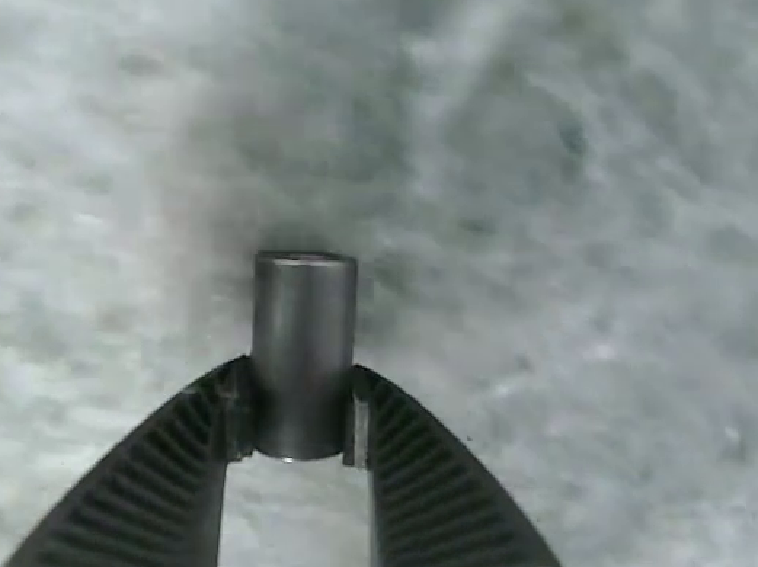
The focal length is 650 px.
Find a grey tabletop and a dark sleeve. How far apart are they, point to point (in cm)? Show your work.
Grey tabletop: pixel (37, 149), depth ≈ 12.2 cm
Dark sleeve: pixel (303, 329), depth ≈ 11.4 cm
Gap in the image plane ≈ 6.0 cm
Depth gap = 12.2 − 11.4 = 0.8 cm
Straight-line distance = √(gap in the image plane² + depth gap²) = √(6.0² + 0.8²) = 6.1 cm
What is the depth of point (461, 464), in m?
0.093
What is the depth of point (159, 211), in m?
0.127
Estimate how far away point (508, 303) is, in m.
0.132
